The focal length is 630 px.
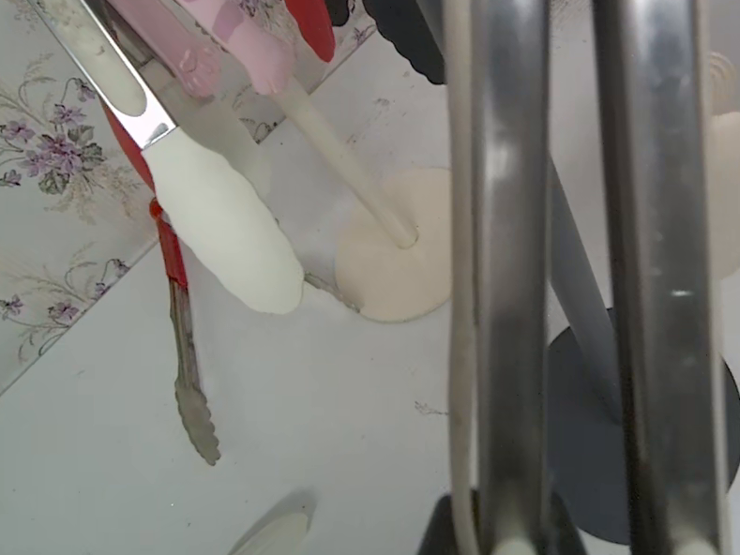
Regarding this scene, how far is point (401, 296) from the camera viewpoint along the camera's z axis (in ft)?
1.721

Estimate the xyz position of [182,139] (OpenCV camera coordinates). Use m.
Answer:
(-0.074, -0.056, 0.277)

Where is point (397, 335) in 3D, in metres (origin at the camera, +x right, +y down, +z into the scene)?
(0.025, 0.039, 0.516)

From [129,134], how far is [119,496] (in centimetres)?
37.9

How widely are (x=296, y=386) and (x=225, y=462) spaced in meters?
0.071

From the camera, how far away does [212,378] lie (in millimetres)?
590

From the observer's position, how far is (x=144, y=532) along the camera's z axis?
55.1 centimetres

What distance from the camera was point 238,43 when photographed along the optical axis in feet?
0.973

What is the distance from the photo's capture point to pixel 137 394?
621mm

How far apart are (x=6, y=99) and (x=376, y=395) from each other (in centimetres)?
40.4

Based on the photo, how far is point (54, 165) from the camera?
65.4 cm

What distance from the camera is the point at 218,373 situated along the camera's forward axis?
58.8 centimetres

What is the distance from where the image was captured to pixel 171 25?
0.998 feet

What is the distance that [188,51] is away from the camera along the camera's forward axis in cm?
31.5

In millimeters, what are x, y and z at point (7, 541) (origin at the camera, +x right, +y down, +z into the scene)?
(-275, 187, 614)
